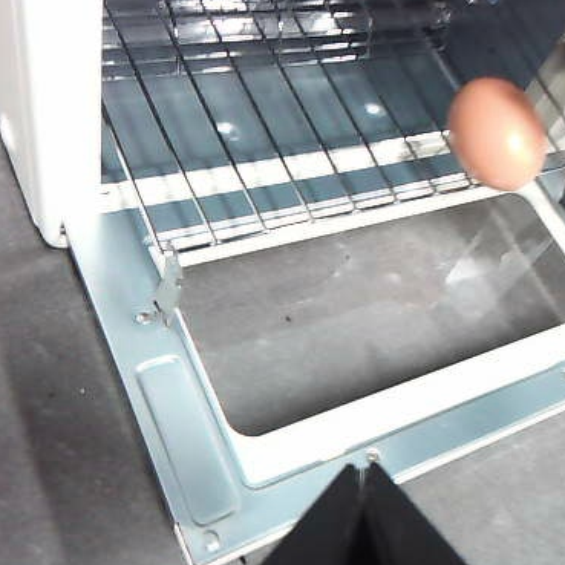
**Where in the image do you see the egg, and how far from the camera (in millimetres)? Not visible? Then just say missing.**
(495,133), 311 mm

